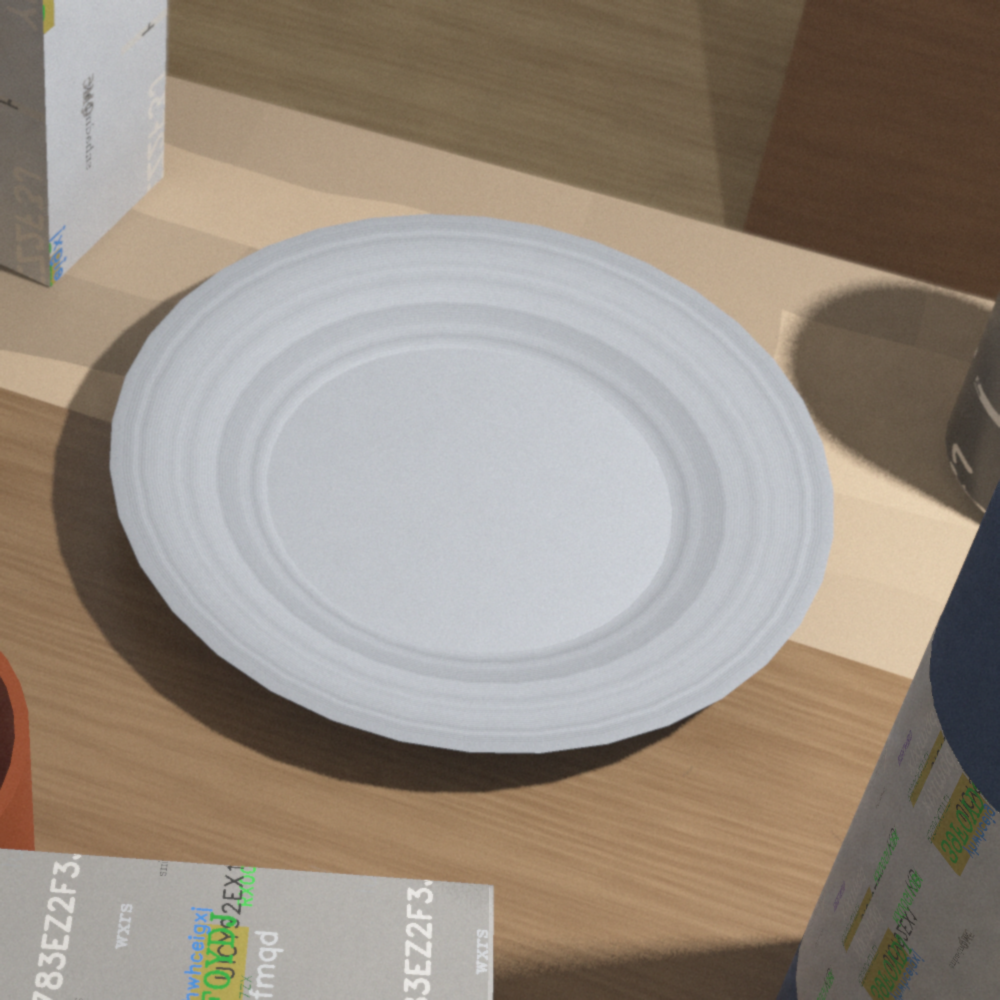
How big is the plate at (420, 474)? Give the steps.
Actual size ~ 20.5 cm
Edges: (112, 423), (831, 543)
Apparent size = sqrt((831 - 112)**2 + (543 - 423)**2) = 729 px
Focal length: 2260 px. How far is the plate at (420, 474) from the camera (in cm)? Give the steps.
Depth = focal length * actual size / apparent size = 2260 * 20.5 / 729 = 63.6 cm
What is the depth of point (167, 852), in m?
0.568
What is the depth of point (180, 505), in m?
0.626
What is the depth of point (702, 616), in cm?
62.6
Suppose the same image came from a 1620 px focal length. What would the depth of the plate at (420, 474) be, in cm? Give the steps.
Depth = focal length * actual size / apparent size = 1620 * 20.5 / 729 = 45.6 cm
